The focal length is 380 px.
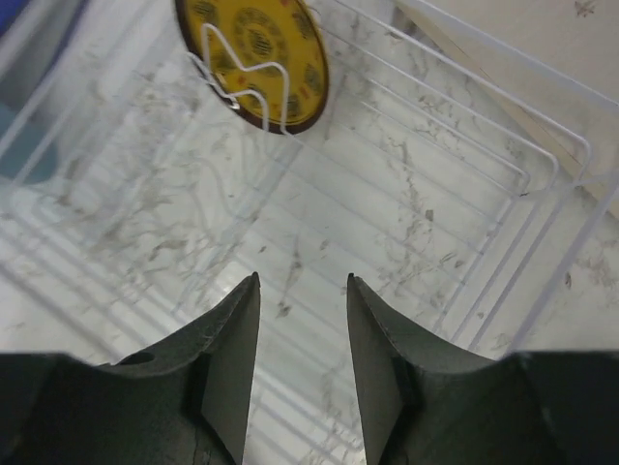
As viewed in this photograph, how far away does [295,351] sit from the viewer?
0.337 metres

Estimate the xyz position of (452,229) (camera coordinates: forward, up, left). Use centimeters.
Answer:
(33.8, 0.4, -13.0)

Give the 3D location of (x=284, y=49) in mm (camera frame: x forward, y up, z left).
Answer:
(286, 140, 17)

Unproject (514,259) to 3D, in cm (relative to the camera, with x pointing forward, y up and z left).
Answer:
(33.1, -2.3, -18.2)

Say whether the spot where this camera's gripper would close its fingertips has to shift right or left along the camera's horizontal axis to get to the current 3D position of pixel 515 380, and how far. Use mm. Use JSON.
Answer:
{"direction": "right", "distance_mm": 22}

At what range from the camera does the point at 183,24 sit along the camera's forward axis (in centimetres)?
31.8

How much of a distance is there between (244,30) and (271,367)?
284 millimetres

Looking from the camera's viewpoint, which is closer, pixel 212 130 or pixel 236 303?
pixel 236 303

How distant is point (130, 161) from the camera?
374mm

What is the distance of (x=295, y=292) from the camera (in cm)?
34.4

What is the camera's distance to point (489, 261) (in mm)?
332

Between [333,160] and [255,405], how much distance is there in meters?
0.233

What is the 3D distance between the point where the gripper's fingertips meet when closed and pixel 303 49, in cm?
19.8

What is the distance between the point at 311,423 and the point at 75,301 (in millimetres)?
251

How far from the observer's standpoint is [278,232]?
352 mm

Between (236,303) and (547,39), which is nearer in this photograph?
(236,303)

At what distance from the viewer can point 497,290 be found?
0.329m

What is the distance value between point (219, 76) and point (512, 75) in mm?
249

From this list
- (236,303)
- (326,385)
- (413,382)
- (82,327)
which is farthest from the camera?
(82,327)

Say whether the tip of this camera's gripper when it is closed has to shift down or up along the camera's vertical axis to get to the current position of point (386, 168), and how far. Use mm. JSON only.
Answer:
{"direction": "up", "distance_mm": 81}

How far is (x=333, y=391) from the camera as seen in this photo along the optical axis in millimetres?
331

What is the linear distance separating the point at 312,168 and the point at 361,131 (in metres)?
0.057

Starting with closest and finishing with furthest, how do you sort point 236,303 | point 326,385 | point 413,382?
point 413,382, point 236,303, point 326,385

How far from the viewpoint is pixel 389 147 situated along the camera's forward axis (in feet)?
1.157

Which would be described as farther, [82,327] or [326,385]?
[82,327]

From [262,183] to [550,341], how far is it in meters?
0.289

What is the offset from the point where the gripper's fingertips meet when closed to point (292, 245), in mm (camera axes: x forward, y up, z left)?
(200, 10, 12)
